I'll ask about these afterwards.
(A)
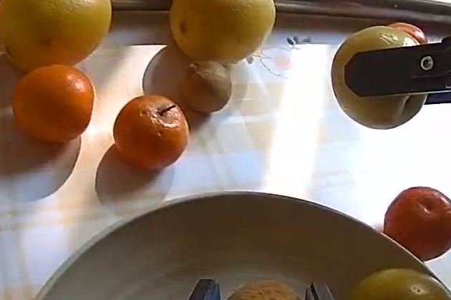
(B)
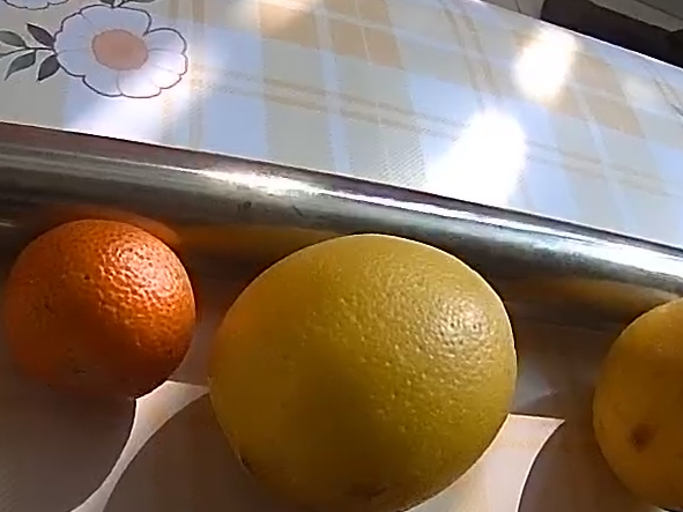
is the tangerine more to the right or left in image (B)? Left
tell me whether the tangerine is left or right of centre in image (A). Left
